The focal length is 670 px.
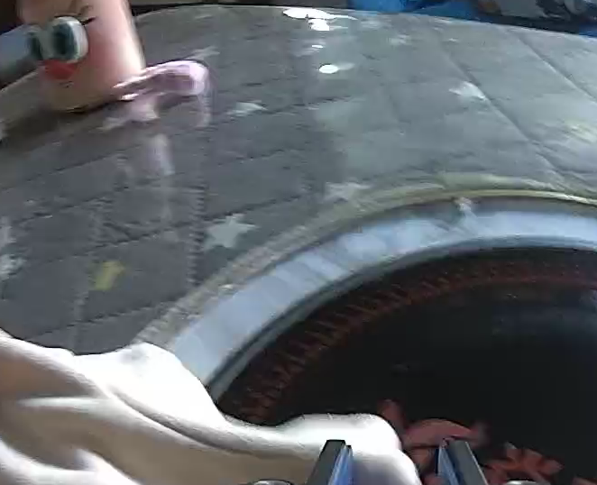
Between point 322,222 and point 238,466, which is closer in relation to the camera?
point 238,466

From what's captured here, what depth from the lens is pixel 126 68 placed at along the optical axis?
0.504 meters

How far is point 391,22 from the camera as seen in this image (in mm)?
527

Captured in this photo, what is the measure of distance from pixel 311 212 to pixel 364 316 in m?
0.078

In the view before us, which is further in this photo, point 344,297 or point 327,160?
point 327,160

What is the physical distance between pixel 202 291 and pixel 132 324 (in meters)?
0.034

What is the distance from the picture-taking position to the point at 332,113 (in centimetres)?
40.4

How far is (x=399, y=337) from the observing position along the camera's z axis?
9.66 inches

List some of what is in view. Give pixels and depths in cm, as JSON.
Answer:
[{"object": "cloth", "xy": [75, 419], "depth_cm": 19.6}]

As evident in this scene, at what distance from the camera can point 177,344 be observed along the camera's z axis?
0.266 metres

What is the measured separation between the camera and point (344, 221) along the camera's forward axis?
310 mm

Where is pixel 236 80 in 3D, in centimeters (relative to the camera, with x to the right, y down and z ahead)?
(-4.7, -11.8, 48.2)

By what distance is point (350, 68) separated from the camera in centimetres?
45.7

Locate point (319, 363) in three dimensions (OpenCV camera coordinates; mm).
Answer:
(7, 44, 244)

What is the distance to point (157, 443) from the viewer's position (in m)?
0.175

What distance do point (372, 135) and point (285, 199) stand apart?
7.1 centimetres

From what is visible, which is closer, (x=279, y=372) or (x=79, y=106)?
(x=279, y=372)

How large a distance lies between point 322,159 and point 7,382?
0.204 meters
